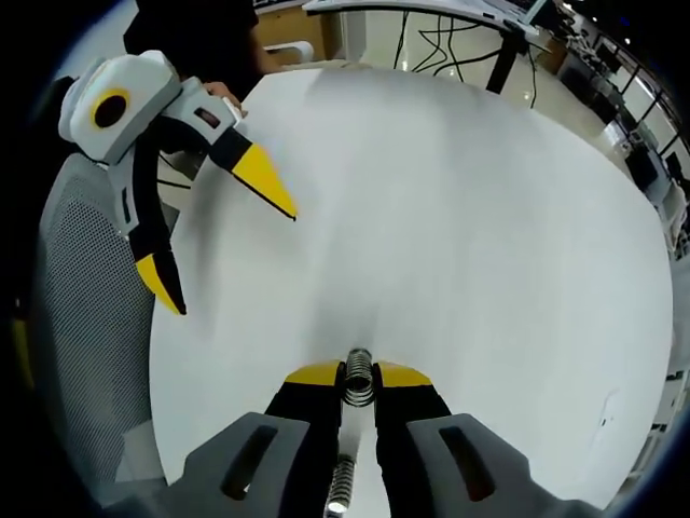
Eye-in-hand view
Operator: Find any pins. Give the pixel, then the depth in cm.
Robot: not found
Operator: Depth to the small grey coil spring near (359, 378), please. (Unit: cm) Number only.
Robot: 10.0
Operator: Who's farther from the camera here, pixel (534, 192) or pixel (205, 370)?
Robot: pixel (534, 192)
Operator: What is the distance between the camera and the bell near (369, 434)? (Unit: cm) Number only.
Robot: not in the image
